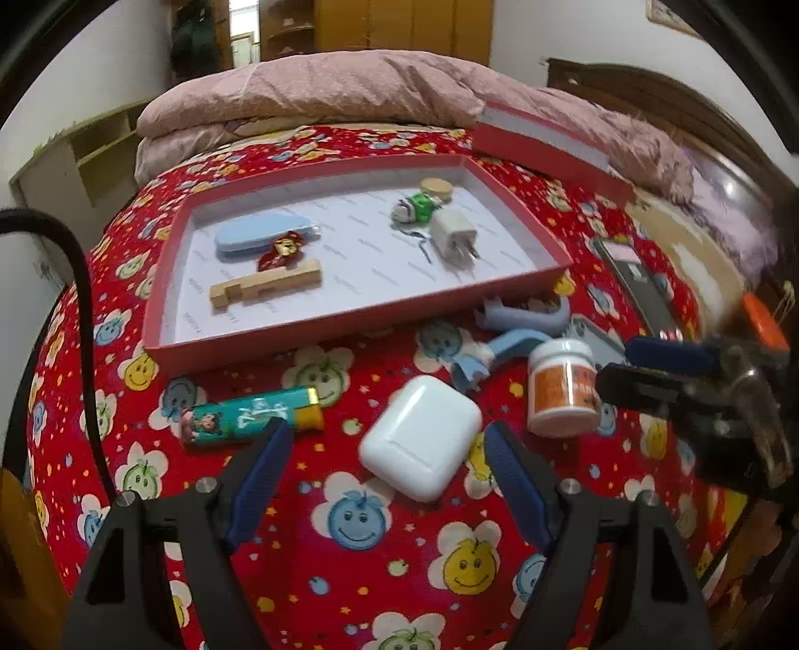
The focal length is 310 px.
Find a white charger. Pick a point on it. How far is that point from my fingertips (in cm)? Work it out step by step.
Where the fingertips would meet: at (386, 421), depth ≈ 13.1 cm
White charger: at (420, 441), depth ≈ 12.7 cm
Ahead = object depth − fingertip depth = 12.7 − 13.1 = -0.4 cm
Right of the fingertips ≈ 1.5 cm
Down from the fingertips ≈ 0.8 cm
Total distance = √(ahead² + right² + down²) = √((-0.4)² + 1.5² + 0.8²) = 1.7 cm
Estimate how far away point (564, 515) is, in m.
0.062
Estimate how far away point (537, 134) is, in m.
0.431
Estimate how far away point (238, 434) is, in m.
0.132
